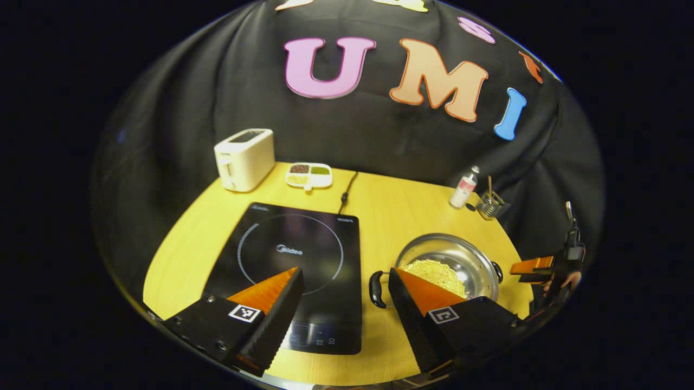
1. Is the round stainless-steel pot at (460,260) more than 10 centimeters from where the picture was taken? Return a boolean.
true
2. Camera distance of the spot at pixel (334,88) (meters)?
0.445 meters.
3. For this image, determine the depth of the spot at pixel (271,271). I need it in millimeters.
239 millimeters from the camera.
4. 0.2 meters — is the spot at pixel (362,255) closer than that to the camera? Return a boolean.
false
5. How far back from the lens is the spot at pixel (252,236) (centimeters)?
Somewhere near 29.2 centimeters.
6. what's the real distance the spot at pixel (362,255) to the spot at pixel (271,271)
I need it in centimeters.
My estimate is 18.7 centimeters.
